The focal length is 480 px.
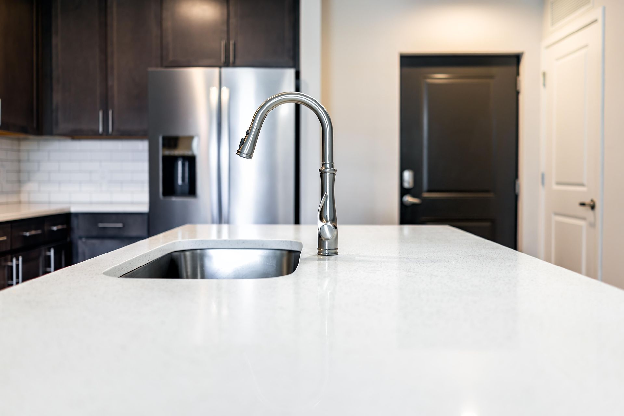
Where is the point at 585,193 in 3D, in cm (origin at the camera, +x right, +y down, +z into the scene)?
(159, -9, 280)

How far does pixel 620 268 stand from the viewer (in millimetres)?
2494

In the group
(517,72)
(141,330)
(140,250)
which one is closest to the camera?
(141,330)

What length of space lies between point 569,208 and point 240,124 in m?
2.12

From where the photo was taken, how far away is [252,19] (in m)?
3.18

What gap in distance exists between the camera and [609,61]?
2553 mm

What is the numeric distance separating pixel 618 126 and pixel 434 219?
51.9 inches

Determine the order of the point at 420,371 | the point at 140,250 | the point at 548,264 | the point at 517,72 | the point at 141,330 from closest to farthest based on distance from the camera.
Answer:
1. the point at 420,371
2. the point at 141,330
3. the point at 548,264
4. the point at 140,250
5. the point at 517,72

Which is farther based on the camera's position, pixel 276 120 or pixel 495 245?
pixel 276 120

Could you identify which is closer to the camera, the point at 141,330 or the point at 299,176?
the point at 141,330

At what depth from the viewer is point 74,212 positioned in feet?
10.2

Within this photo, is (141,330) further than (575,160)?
No

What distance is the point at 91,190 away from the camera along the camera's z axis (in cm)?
361

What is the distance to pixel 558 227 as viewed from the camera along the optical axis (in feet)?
10.4

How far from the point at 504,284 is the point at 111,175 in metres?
3.36

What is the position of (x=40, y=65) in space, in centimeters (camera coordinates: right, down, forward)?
(-185, -97, 327)

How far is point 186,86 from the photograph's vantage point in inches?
117

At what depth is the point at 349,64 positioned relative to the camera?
11.2ft

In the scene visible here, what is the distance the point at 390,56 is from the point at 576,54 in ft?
3.83

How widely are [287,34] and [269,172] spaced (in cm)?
94

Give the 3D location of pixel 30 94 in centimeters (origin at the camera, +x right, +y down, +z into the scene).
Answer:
(-187, -76, 320)

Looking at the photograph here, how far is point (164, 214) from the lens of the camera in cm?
305

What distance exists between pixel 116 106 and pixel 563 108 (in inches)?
116
